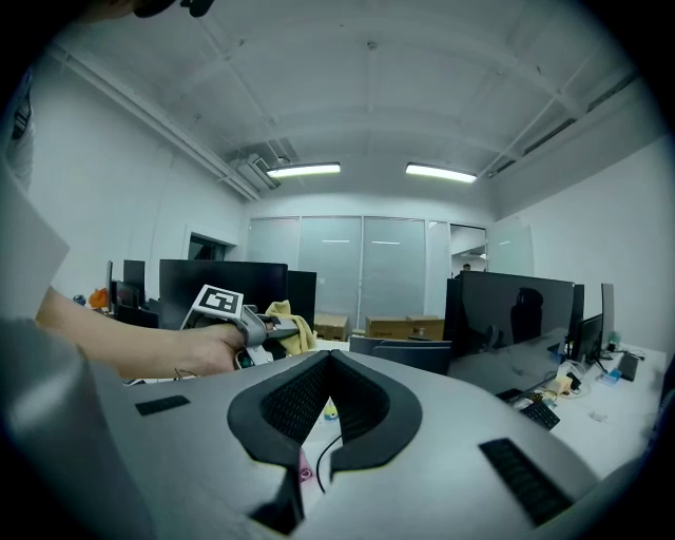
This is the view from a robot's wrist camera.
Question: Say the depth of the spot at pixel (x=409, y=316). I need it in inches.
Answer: 97.2

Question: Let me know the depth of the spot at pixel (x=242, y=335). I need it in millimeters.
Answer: 186

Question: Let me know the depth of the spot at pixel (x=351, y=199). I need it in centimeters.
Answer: 289.2

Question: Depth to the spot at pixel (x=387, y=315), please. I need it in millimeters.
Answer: 2712

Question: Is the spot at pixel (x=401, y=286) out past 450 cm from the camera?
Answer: No.

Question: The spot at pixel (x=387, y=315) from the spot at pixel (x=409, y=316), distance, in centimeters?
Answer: 39.6

